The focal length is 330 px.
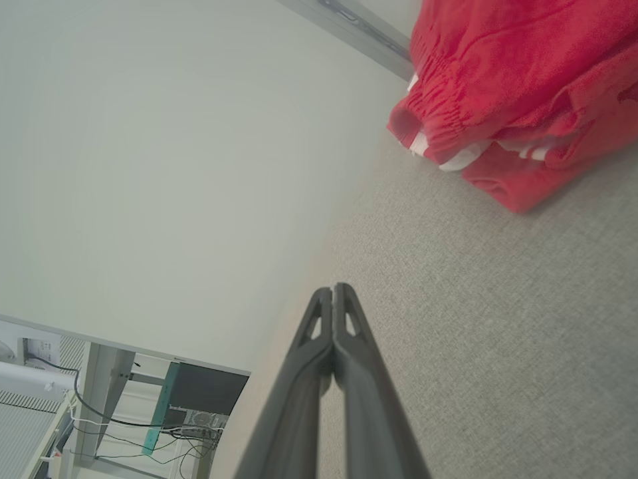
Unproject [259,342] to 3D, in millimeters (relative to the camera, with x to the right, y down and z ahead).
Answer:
(-174, 302, 972)

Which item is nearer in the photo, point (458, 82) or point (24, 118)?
point (458, 82)

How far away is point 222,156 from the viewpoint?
0.706 m

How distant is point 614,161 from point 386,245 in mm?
171

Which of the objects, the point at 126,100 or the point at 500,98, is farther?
the point at 126,100

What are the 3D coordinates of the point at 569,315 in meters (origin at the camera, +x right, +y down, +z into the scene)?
(0.105, 0.032, 0.132)

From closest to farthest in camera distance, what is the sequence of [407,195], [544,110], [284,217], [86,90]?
[544,110]
[407,195]
[86,90]
[284,217]

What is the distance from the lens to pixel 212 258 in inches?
32.28

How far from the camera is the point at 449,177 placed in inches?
9.14

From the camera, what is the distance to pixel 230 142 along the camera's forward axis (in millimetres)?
693

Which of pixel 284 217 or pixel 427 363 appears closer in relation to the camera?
pixel 427 363

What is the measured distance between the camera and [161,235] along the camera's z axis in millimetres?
774

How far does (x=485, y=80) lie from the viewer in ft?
0.443

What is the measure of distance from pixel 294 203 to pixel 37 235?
1.879ft

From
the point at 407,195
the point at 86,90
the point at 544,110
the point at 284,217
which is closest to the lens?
the point at 544,110

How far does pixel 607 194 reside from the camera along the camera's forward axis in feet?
0.433

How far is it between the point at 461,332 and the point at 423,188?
0.121m

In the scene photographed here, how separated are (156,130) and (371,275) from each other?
0.584 m

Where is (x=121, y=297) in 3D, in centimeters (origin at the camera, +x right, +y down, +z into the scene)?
(-49.6, 14.6, 83.4)

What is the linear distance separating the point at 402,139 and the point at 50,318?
98.7cm

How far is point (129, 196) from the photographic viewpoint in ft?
2.367

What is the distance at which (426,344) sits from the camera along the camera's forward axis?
0.658 ft

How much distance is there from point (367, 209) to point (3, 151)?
2.421 feet
